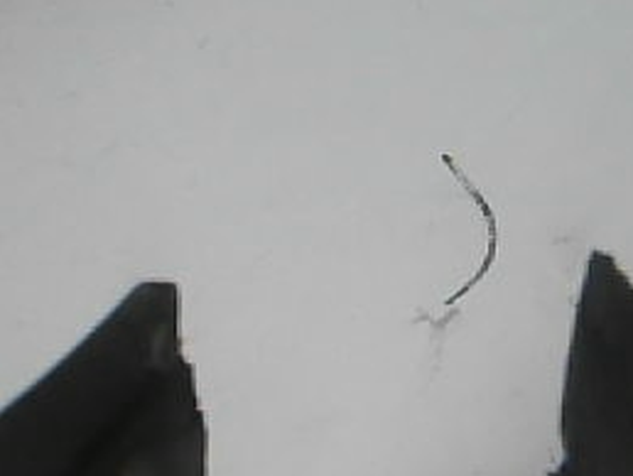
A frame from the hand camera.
Question: How much distance separates the camera from point [619, 180]? Tell me briefly.
Answer: Looks like 32.7 cm.

Question: I'd like the distance from the camera to point [327, 121]. Tell me briefly.
Answer: Maybe 34.0 cm.

Question: Distance from point [327, 121] to point [101, 192]? Tell me briefly.
Answer: Just about 6.6 cm.

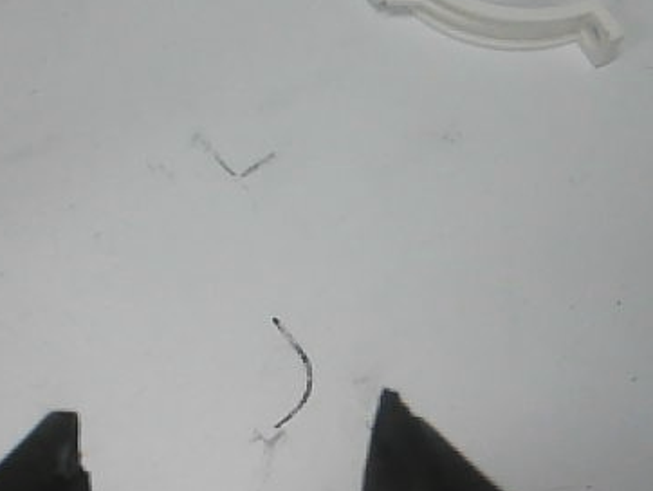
Question: How much distance separates the camera from point [248, 105]? Tell me briefly.
Answer: Looks like 37.0 cm.

Question: I'd like the distance from the camera to the clamp at [478, 6]. Tell me briefly.
Answer: Maybe 37.6 cm.

Question: Distance from point [493, 287] to the clamp at [478, 6]? Tell me briefly.
Answer: Just about 11.8 cm.

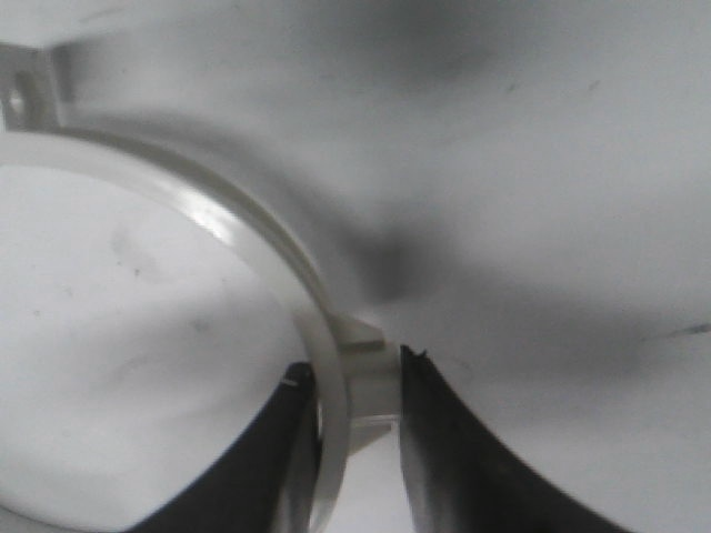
Question: How much distance separates the camera from point [46, 464]? Tell me briefly.
Answer: Looks like 15.2 cm.

Question: I'd like the distance from the camera to point [297, 436]. Tell me briefly.
Answer: Maybe 8.4 cm.

Question: Distance from point [523, 506] to point [297, 436]? Tell me briefly.
Answer: Just about 3.4 cm.

